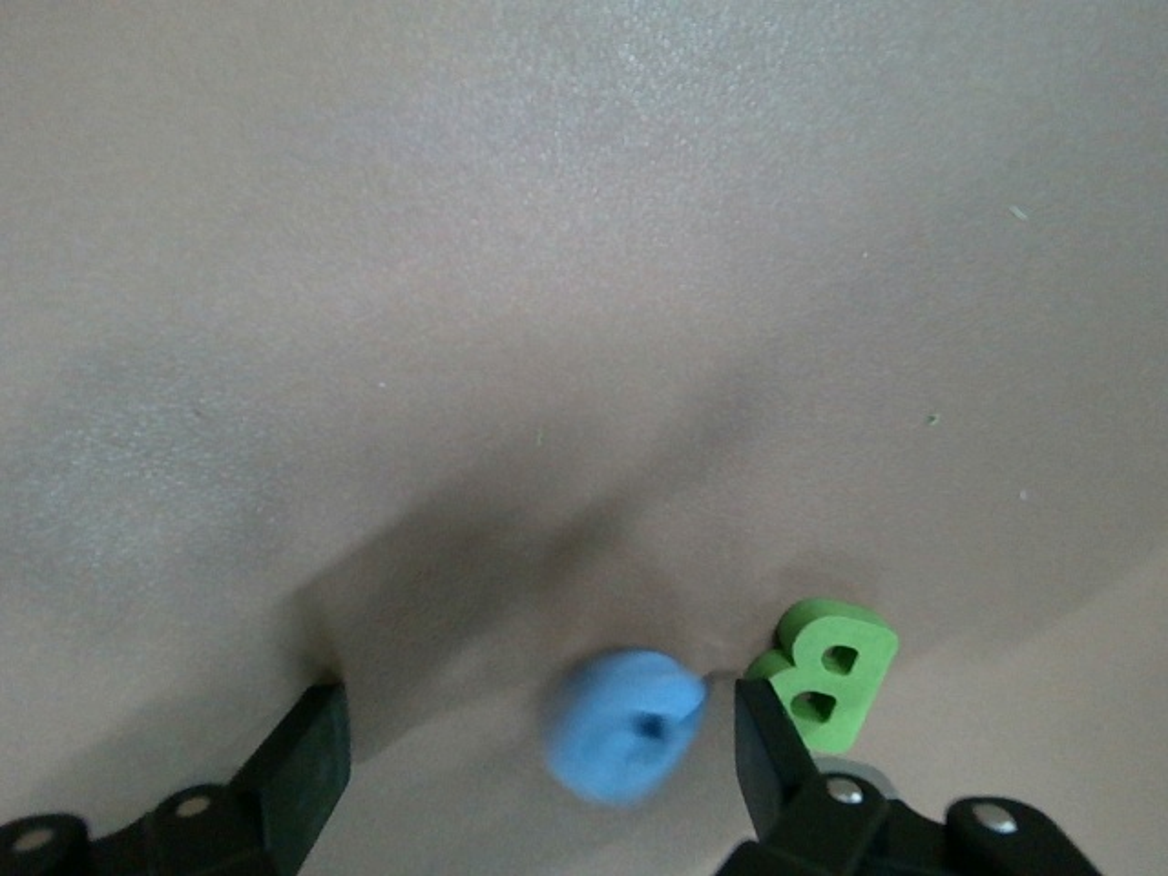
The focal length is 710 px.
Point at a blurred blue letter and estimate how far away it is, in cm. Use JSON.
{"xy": [626, 725], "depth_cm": 14.5}
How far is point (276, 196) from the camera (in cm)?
12.3
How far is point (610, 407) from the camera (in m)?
0.137
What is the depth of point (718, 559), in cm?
14.7
